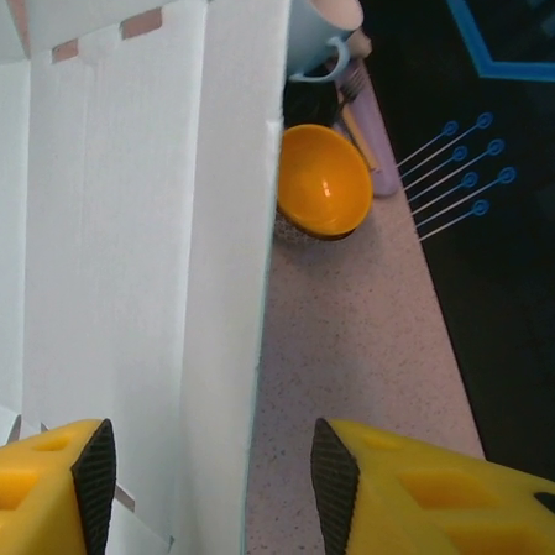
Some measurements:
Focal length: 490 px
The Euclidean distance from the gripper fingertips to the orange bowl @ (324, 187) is 42.9cm.
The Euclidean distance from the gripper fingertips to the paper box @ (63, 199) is 11.0cm.
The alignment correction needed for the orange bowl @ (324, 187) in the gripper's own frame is 11.6cm right and 7.6cm down.
